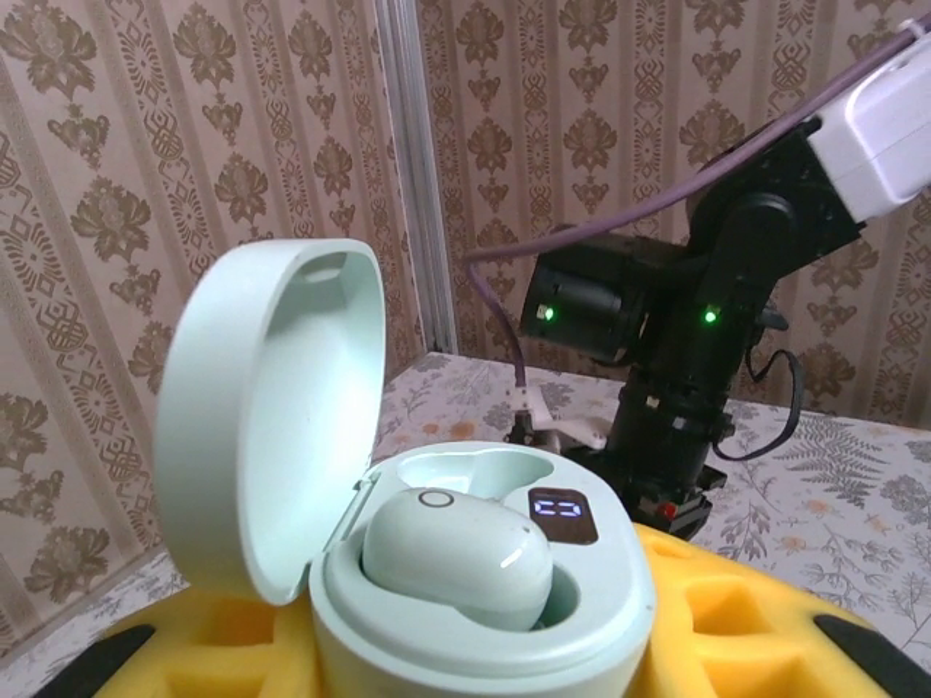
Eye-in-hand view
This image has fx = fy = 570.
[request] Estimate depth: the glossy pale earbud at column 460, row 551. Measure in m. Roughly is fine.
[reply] Around 0.06 metres.
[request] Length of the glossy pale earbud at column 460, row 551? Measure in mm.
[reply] 21 millimetres, roughly.
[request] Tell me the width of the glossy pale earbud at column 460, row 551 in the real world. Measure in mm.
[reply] Something like 12 millimetres.
